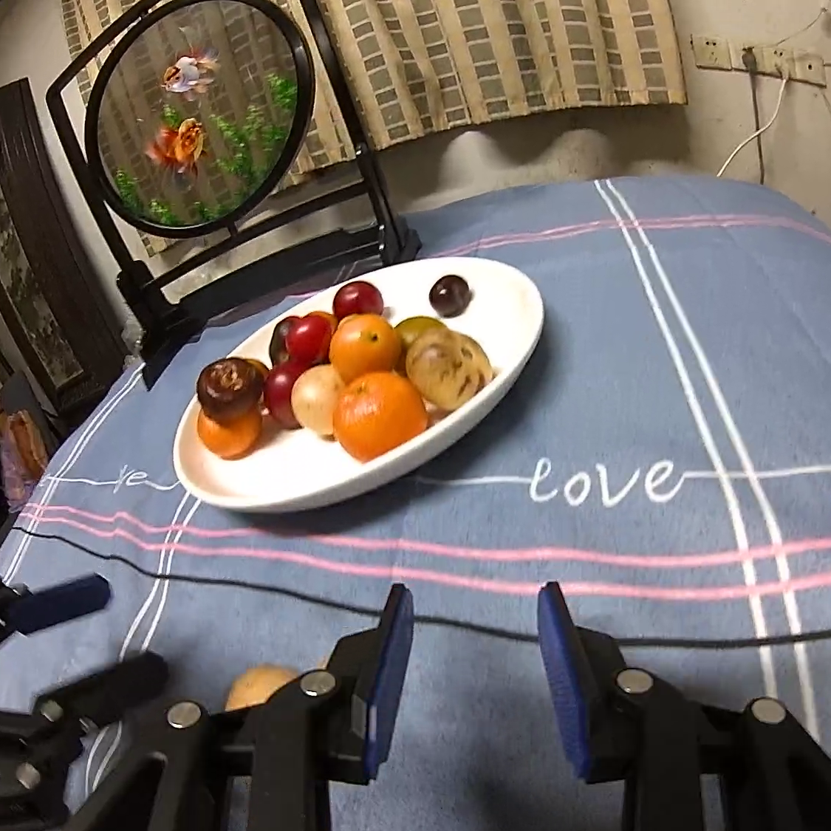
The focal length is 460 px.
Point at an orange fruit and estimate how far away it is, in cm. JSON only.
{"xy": [381, 414], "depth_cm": 19.9}
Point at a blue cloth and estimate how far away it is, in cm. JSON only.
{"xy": [739, 435], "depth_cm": 17.8}
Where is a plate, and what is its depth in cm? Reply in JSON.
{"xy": [291, 471], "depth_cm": 24.4}
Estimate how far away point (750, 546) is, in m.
0.144
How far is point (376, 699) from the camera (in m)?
0.077
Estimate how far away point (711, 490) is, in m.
0.165
